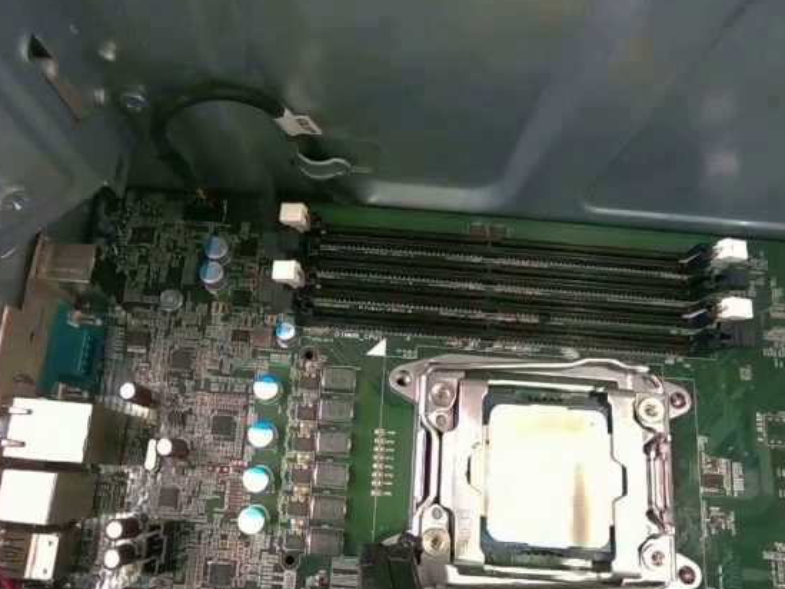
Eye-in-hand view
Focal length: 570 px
Query: Across the image, toward the cpu, which way does the green motherboard at pixel [186, 423] need to go? Left or right? Format: JSON
Result: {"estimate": "right"}
Query: Does the cpu measure less than 100 mm in width? Format: JSON
Result: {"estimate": true}
